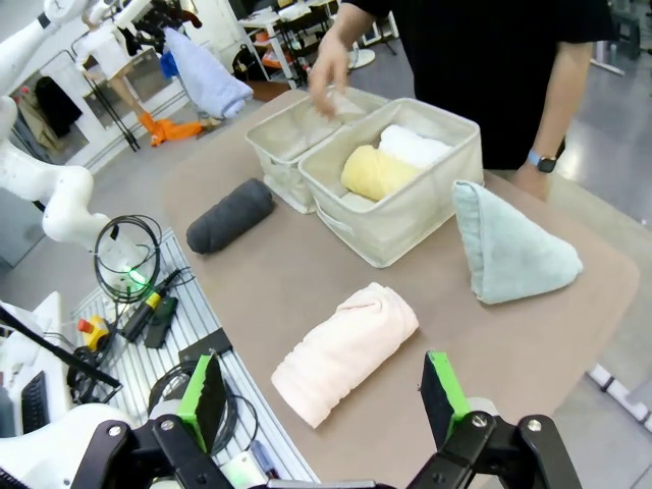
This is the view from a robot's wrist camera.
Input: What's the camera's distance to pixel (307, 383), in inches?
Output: 18.4 in
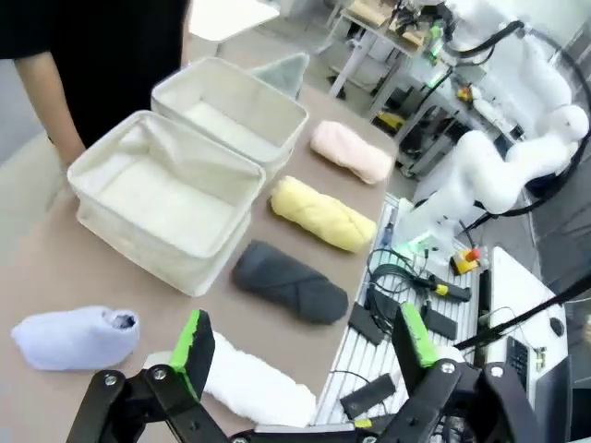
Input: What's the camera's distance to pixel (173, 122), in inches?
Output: 22.2 in
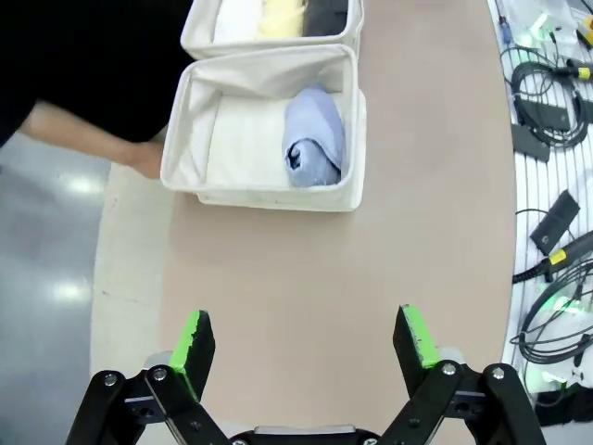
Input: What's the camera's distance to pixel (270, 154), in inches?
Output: 21.9 in
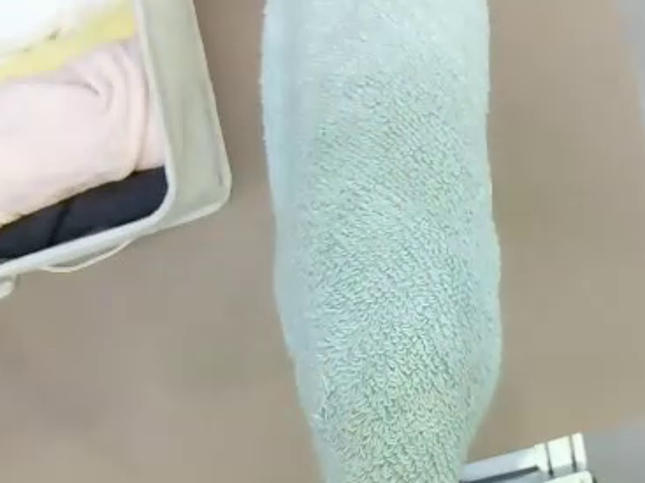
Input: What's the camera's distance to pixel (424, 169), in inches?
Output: 5.1 in
